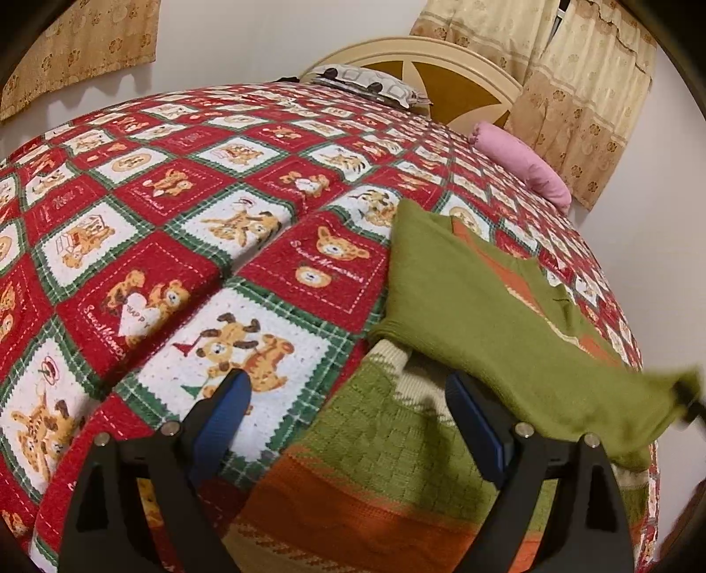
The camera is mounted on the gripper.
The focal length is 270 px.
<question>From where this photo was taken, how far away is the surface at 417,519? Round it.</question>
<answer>8cm</answer>
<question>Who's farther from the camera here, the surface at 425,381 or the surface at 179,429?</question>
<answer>the surface at 425,381</answer>
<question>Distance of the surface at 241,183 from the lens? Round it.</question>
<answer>22cm</answer>
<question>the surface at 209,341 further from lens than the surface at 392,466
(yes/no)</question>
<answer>yes</answer>
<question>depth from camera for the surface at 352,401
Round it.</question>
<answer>11cm</answer>
